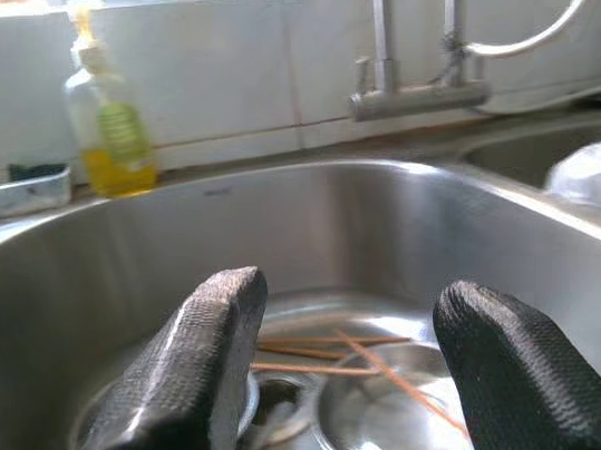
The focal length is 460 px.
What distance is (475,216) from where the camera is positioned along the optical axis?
40.0 centimetres

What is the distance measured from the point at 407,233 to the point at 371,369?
0.15 m

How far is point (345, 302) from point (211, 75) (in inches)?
12.29

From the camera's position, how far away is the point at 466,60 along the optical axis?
481mm

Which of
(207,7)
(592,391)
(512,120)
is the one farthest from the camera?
(512,120)

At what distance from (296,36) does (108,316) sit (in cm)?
37.9

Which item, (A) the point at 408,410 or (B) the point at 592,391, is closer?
(B) the point at 592,391

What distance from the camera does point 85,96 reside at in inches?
17.77

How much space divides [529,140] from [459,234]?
0.672ft

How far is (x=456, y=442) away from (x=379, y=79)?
0.36 metres

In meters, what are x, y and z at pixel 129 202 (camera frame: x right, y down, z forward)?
(-0.180, -0.024, 0.487)

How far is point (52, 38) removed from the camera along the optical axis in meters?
0.48

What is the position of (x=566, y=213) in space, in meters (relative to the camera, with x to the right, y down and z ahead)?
(0.190, -0.008, 0.312)

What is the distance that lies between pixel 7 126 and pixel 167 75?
0.18 metres

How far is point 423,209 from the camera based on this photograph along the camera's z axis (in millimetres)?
465

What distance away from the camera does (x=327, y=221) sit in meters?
0.54

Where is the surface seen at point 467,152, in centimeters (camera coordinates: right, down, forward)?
(19.1, -8.4, 50.9)

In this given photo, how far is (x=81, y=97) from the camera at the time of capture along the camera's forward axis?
0.45 m

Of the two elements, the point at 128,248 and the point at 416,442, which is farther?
the point at 128,248

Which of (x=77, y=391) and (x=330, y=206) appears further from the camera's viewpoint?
(x=330, y=206)

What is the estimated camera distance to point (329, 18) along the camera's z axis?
0.54 meters

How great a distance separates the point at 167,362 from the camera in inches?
2.49

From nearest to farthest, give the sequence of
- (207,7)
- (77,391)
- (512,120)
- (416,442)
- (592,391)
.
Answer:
1. (592,391)
2. (416,442)
3. (77,391)
4. (207,7)
5. (512,120)
